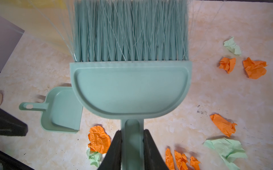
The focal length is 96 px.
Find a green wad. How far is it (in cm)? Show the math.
Position in the image: (226, 148)
Endpoints: (221, 157), (236, 140)
Size in the image = sqrt((236 - 221)**2 + (157 - 140)**2) = 23 px
Actual size ~ 5.7 cm
Distance = focal length * actual size / size in the image = 96 * 5.7 / 23 = 23.8 cm
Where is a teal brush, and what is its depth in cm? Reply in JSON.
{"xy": [131, 88], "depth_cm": 9.3}
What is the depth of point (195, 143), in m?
0.260
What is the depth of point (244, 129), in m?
0.253
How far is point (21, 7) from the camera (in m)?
0.203
